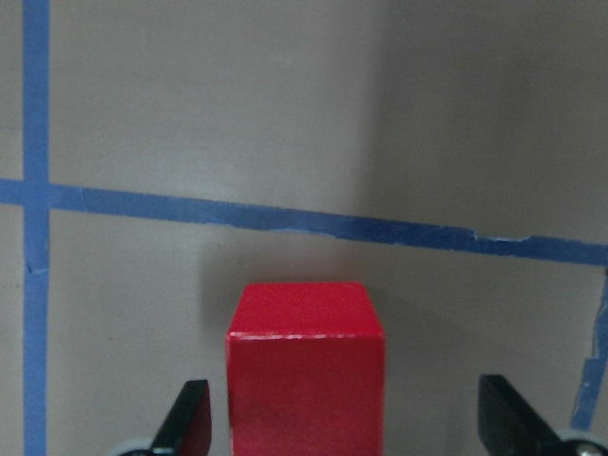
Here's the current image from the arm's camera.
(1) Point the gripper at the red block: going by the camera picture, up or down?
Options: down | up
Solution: up
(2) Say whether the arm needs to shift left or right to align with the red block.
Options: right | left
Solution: left
